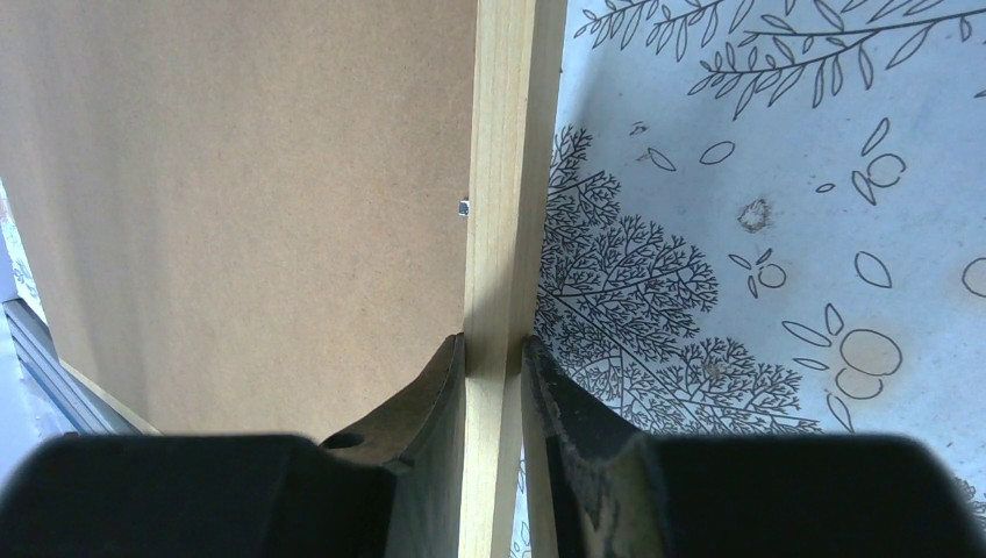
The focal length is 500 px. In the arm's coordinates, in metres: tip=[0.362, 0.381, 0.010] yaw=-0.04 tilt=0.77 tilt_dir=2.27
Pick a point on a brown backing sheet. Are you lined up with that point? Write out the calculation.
Brown backing sheet: pixel (234, 134)
Going straight down, the gripper lands at: (508, 337)
Gap right in the picture ≈ -0.121 m
Gap up in the picture ≈ 0.058 m
Picture right, in the arm's axes = (cos(yaw), sin(yaw)) = (cos(-0.04), sin(-0.04)) = (0.999, -0.040)
Picture up, in the arm's axes = (-sin(yaw), cos(yaw)) = (0.040, 0.999)
Move = gap right × picture right + gap up × picture up = -0.121 × (0.999, -0.040) + 0.058 × (0.040, 0.999) = (-0.119, 0.063) m
Target = tip + move = (0.362, 0.381) + (-0.119, 0.063) = (0.243, 0.444) m
Distance to move = √((-0.119)² + 0.063²) = 0.135 m
Lined up (within 0.02 m)? 0.135 ≥ 0.02, so no
